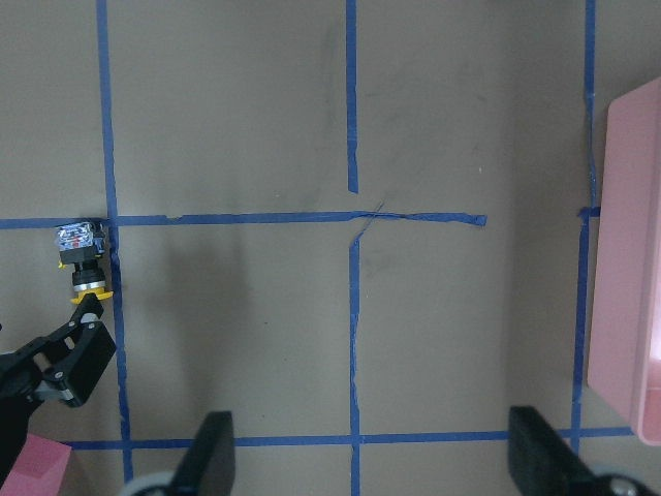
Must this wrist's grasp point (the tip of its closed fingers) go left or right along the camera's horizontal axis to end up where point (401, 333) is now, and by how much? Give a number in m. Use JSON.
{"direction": "right", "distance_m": 0.060}

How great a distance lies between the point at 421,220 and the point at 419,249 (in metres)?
0.03

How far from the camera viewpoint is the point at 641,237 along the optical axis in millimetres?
415

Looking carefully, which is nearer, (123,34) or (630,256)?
(630,256)

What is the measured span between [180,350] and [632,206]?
457mm

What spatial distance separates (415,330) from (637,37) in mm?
363

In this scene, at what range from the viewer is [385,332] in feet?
1.64

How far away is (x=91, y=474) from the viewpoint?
0.51 metres

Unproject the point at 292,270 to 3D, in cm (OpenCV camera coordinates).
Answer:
(-4.0, 2.1, 49.0)

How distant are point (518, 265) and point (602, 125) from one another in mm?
161

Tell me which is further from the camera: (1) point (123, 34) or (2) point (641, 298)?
(1) point (123, 34)

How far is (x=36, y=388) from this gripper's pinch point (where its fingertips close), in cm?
29.0

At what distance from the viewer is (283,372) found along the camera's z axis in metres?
0.50

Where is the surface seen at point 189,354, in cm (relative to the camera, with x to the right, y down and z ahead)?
(-14.8, 11.0, 50.0)

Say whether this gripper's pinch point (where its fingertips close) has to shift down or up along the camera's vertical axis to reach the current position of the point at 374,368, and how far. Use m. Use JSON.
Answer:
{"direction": "down", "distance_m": 0.067}

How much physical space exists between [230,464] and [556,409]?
47.0 centimetres

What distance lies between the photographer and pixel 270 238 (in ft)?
1.59

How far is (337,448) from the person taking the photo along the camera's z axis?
0.51 meters

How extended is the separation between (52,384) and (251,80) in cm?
31.6

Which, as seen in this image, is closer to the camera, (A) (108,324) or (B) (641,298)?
(B) (641,298)

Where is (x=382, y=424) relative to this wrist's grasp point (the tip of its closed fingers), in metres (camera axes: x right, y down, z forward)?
(0.042, 0.128, 0.351)

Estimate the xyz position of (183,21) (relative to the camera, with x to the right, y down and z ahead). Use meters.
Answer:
(-0.143, -0.220, 0.460)

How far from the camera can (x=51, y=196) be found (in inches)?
18.84

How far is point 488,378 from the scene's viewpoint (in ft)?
1.66

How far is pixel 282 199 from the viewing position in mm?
482

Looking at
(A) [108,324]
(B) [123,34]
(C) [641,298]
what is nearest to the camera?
(C) [641,298]

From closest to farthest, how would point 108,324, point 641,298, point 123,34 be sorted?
point 641,298
point 123,34
point 108,324
